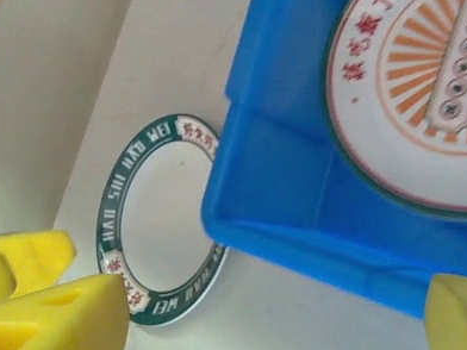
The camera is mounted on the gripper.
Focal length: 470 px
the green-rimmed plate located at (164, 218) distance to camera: 0.418 meters
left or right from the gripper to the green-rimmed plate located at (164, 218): left
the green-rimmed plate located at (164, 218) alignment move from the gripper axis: 0.098 meters to the left, 0.185 meters down
